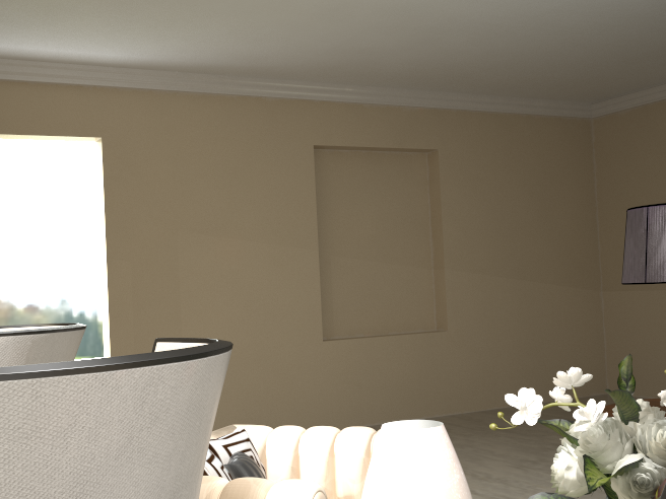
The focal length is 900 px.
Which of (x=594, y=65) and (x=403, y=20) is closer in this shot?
(x=403, y=20)

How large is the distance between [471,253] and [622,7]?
2.41m

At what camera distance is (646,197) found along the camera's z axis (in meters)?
6.88

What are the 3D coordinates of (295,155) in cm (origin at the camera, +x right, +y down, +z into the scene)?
(-25, -63, 606)

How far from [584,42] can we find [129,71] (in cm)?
276

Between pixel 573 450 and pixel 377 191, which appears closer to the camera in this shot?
pixel 573 450

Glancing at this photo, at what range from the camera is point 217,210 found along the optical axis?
18.9 ft

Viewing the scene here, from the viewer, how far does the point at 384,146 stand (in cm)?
639

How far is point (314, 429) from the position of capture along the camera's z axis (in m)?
2.71

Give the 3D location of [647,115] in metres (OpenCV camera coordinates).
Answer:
(2.39, -1.02, 6.86)

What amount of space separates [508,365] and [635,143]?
1.98 m

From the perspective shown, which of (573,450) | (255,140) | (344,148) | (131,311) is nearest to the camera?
(573,450)

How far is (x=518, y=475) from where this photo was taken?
14.6 feet

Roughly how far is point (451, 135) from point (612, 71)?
1.21m

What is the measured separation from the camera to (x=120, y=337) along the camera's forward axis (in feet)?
17.8

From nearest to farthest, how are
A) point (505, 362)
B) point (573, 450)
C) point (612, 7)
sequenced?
point (573, 450), point (612, 7), point (505, 362)

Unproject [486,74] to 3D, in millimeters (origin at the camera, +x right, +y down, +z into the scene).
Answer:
(1046, -1191, 6131)

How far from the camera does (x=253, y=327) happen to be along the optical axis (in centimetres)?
583

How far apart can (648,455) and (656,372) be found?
18.3 feet

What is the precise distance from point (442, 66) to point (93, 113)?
7.29ft

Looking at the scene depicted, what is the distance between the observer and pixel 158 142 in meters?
5.61

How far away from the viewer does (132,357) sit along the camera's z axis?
59 centimetres

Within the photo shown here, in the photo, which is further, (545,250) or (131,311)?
(545,250)
